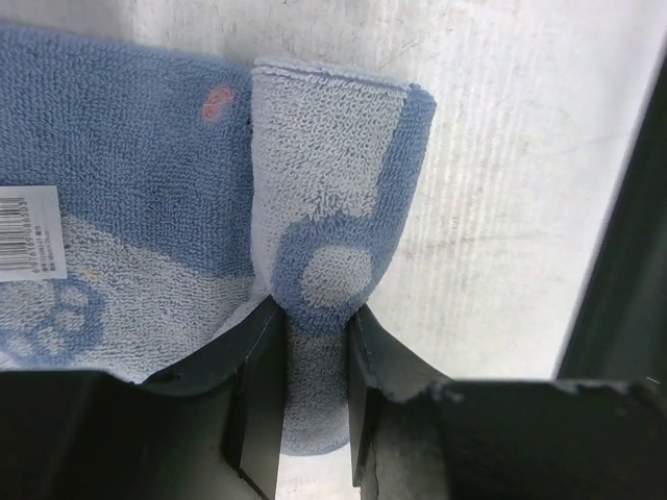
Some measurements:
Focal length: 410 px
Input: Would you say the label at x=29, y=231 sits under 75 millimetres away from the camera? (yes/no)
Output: No.
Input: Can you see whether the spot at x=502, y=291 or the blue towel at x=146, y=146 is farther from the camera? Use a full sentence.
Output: Ranking the spot at x=502, y=291 and the blue towel at x=146, y=146 by depth, the farther comes out as the spot at x=502, y=291.
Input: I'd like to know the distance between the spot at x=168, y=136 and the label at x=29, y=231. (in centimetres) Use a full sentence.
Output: The 3D distance between the spot at x=168, y=136 and the label at x=29, y=231 comes to 5.2 centimetres.
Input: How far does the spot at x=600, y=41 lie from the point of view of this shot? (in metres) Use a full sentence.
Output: The spot at x=600, y=41 lies at roughly 0.167 metres from the camera.
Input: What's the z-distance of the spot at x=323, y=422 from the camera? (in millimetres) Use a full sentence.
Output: In this image, the depth of the spot at x=323, y=422 is roughly 133 millimetres.
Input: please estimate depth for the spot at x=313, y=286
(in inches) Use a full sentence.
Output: From the lens, the spot at x=313, y=286 is about 4.6 inches away.
